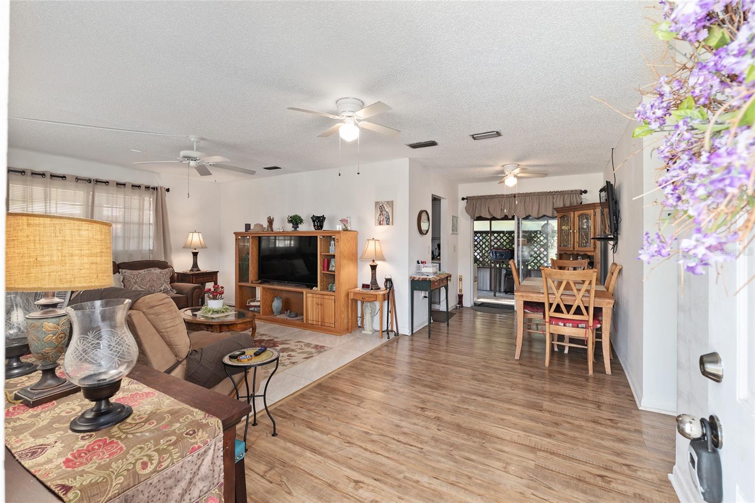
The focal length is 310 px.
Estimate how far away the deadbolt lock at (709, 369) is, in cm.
69.8
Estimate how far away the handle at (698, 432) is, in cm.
70.5
